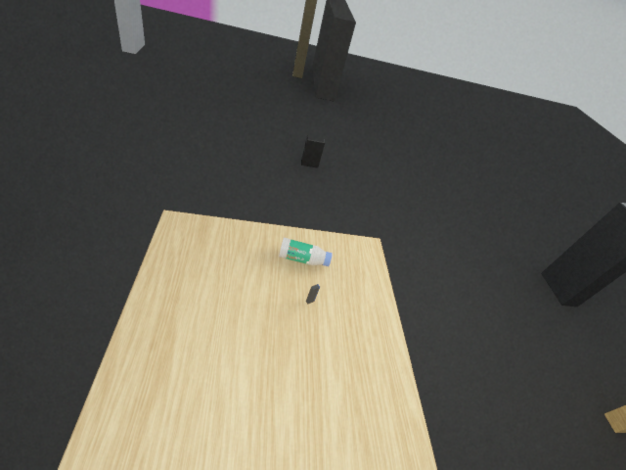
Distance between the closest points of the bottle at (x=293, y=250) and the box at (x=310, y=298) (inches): 2.8 inches
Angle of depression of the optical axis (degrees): 43 deg
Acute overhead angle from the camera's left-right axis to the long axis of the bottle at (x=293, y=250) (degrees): 8 deg
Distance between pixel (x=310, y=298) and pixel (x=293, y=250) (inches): 4.3 inches
